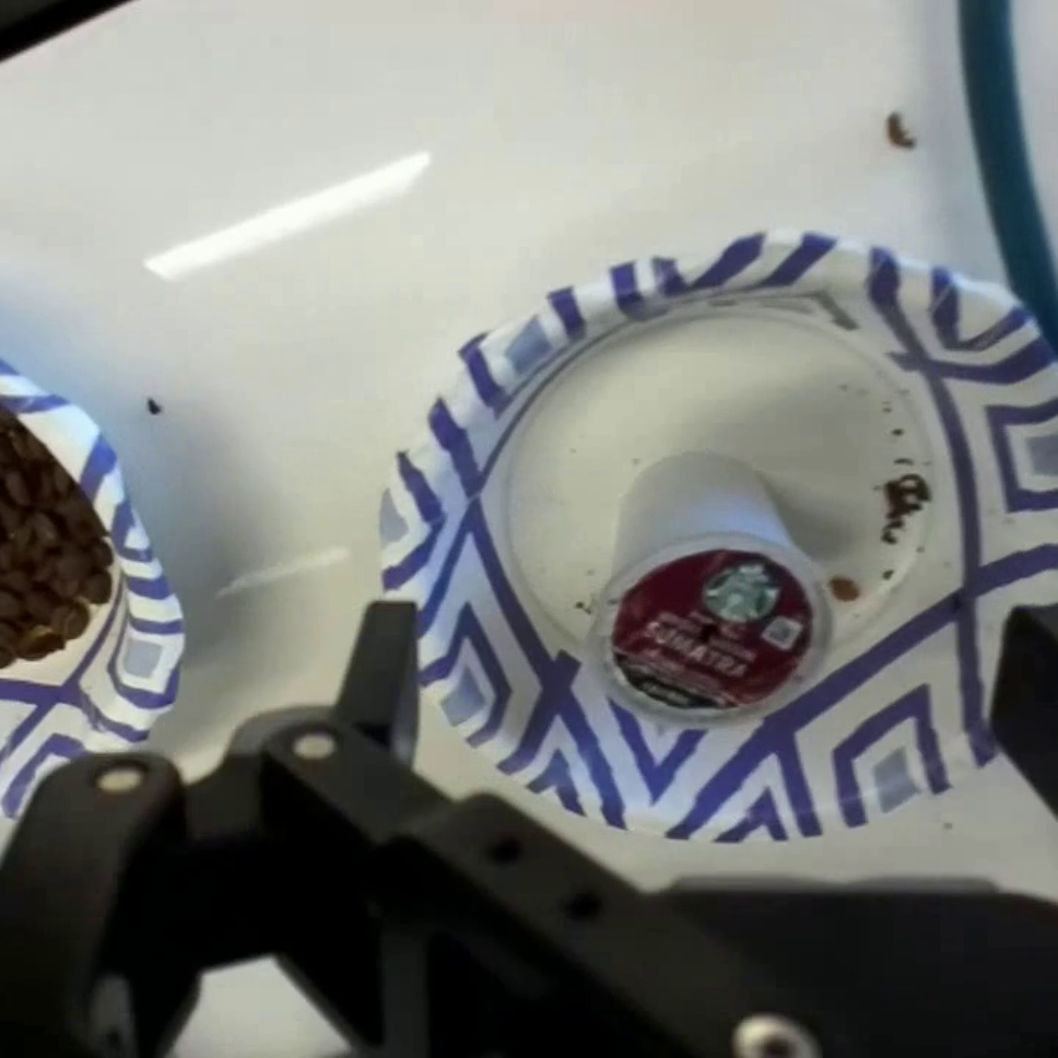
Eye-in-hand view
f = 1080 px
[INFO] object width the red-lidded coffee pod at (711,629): 4.5cm
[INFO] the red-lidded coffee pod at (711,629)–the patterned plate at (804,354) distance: 6.4cm
